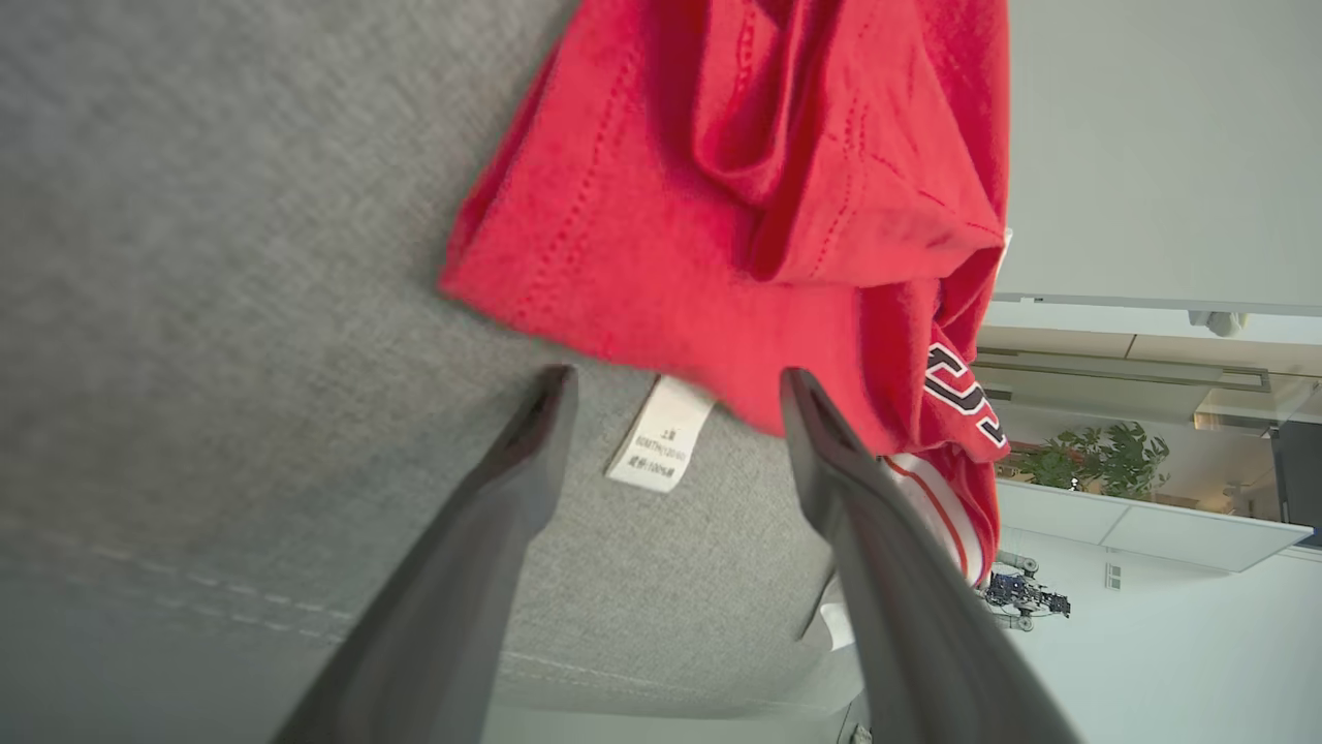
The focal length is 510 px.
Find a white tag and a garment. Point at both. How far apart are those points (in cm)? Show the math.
White tag: pixel (654, 456), depth ~ 12.6 cm
Garment: pixel (731, 220), depth ~ 11.2 cm
Gap across the image ~ 5.8 cm
Depth gap = 12.6 - 11.2 = 1.4 cm
Straight-line distance = sqrt(gap across the image**2 + depth gap**2) = sqrt(5.8**2 + 1.4**2) = 6.0 cm
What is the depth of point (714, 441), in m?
0.144
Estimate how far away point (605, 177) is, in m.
0.085
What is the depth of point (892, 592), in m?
0.063
